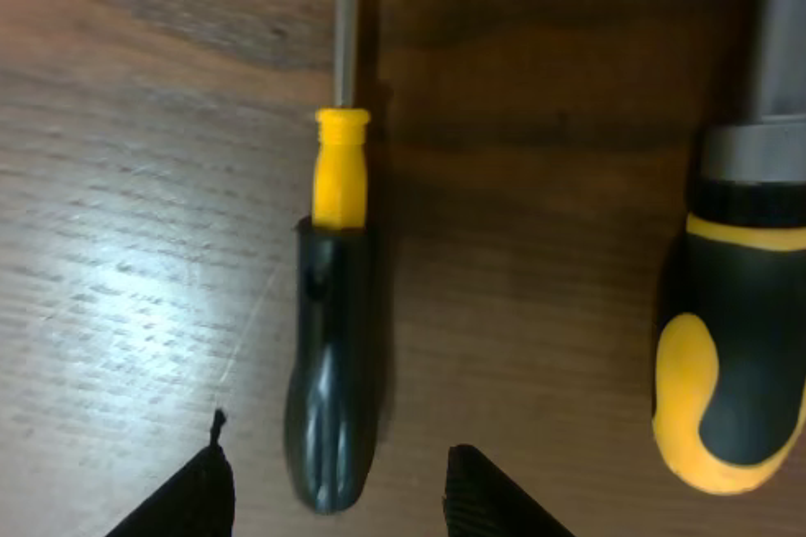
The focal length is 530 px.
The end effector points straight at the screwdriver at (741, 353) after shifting 8.2 centimetres right and 1.5 centimetres up.
